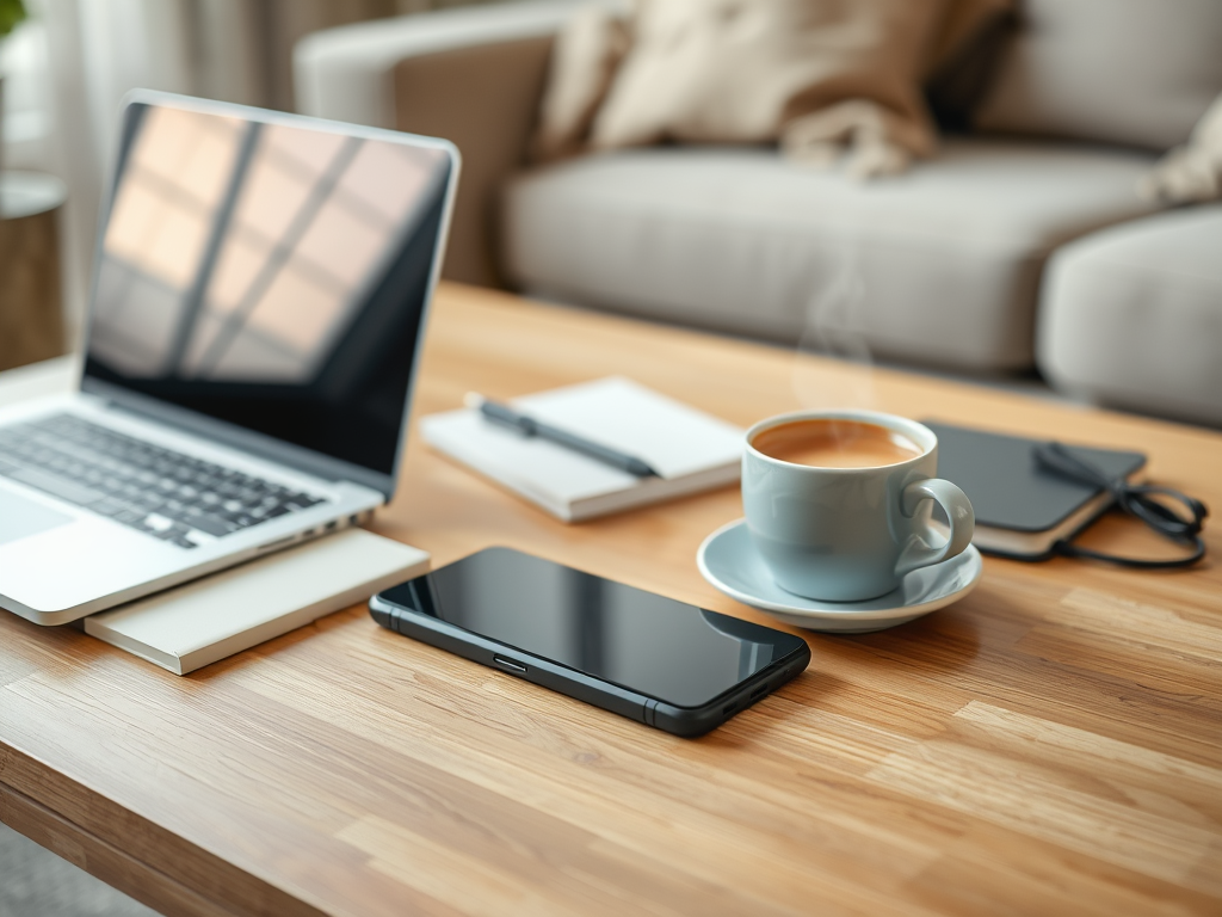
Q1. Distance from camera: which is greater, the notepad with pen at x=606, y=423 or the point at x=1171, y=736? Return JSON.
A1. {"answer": "notepad with pen at x=606, y=423"}

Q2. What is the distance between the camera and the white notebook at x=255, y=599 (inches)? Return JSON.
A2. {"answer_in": 30.7}

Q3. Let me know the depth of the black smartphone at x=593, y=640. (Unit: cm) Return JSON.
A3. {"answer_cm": 74.3}

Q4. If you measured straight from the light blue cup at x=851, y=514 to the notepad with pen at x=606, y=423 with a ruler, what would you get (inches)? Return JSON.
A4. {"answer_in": 9.9}

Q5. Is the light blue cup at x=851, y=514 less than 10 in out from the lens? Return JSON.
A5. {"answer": false}

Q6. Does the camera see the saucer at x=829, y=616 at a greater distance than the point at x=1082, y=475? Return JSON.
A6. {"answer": false}

